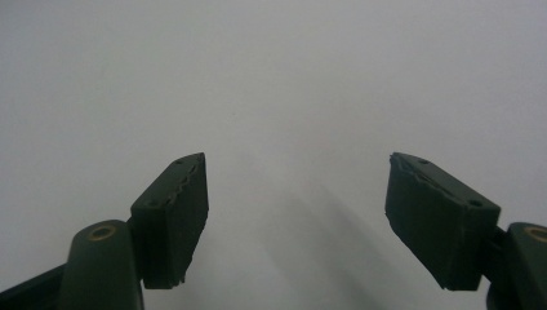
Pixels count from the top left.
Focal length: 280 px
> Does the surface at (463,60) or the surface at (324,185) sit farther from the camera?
the surface at (463,60)
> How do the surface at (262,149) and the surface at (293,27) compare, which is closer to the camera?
the surface at (262,149)
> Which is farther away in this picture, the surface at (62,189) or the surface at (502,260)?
the surface at (62,189)
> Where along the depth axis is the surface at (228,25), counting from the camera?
0.207 m
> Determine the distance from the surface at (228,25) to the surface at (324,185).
0.143 m
